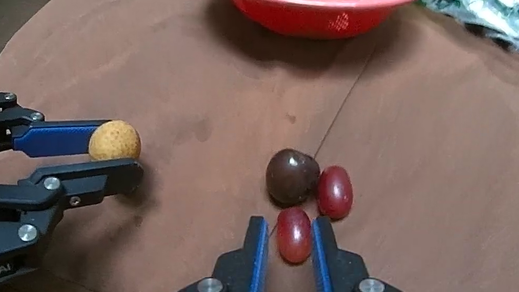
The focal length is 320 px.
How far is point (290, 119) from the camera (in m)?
0.202
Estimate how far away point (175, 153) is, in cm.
18.6
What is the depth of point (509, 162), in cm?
18.8
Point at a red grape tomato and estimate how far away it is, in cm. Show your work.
Position in the image: (293, 235)
Edge pixels: (292, 207), (294, 265)
Apparent size = sqrt((294 - 292)**2 + (265 - 207)**2) = 58 px
Real size ~ 2.8 cm
Depth = focal length * real size / apparent size = 320 * 2.8 / 58 = 15.4 cm
